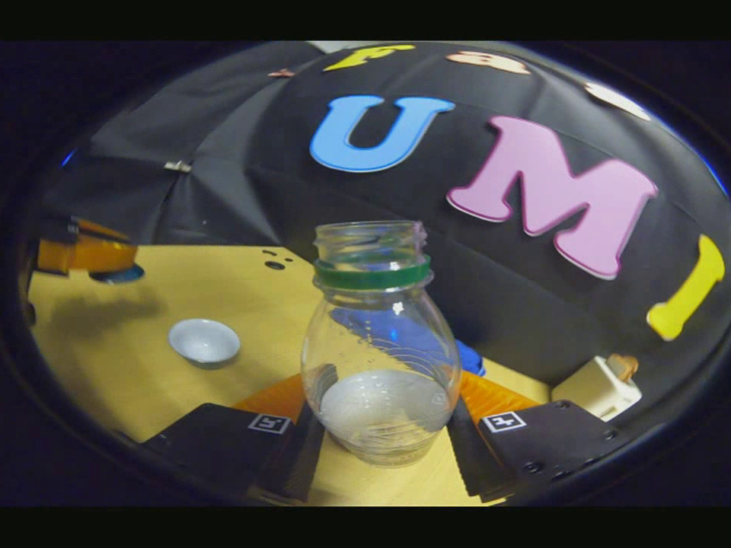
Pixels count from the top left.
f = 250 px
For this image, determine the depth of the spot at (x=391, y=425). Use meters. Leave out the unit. 0.080
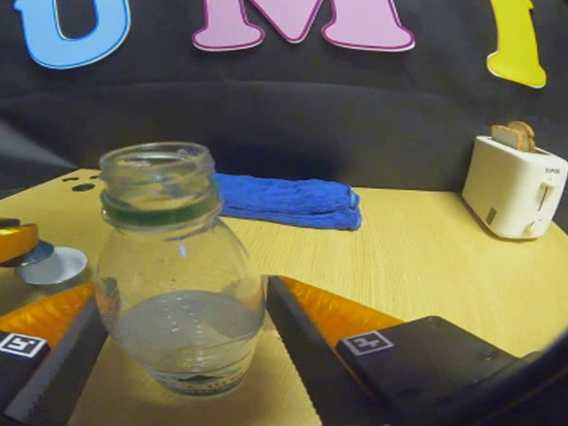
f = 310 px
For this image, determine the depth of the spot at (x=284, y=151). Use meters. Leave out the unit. 0.652
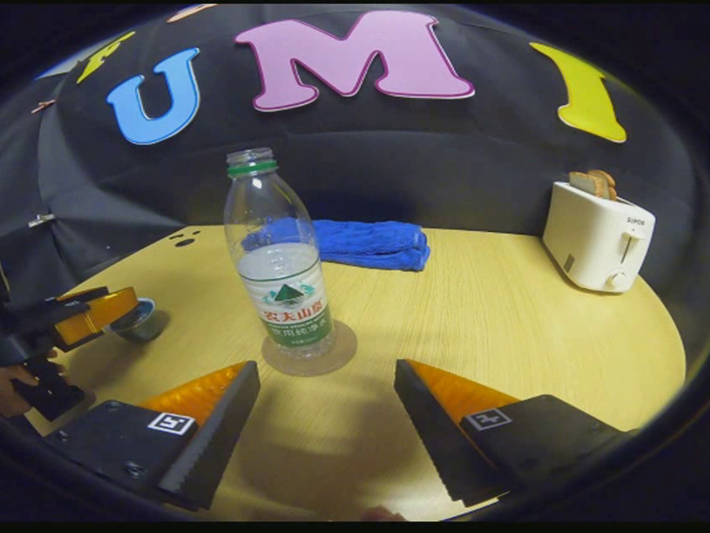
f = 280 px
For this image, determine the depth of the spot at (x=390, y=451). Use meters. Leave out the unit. 0.174
